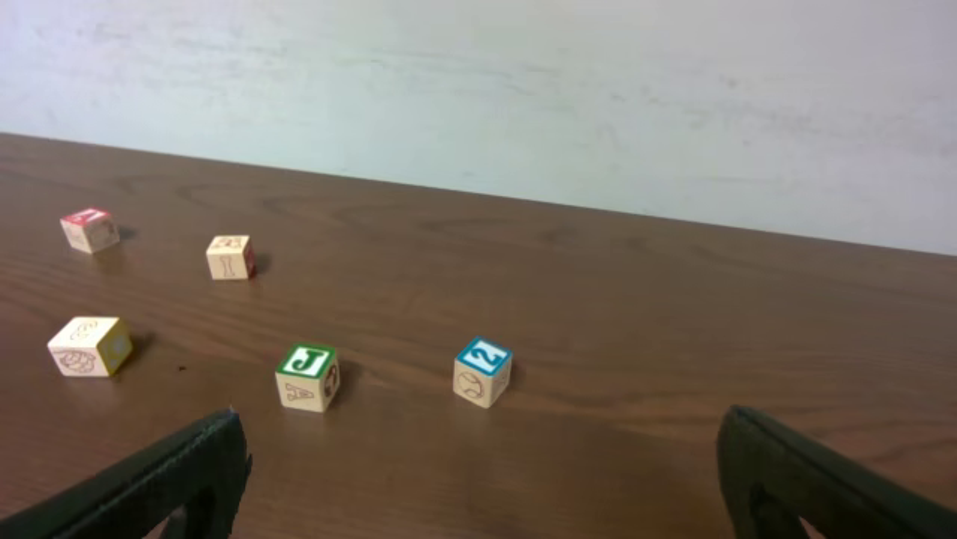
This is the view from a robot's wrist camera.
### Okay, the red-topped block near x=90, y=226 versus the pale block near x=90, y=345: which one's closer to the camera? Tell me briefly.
Should be the pale block.

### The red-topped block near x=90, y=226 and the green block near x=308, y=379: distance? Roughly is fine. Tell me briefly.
I'd say 31 centimetres.

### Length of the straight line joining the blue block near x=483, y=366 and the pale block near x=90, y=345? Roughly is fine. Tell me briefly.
That's roughly 26 centimetres.

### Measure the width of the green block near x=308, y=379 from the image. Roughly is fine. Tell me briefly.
Around 4 centimetres, I'd say.

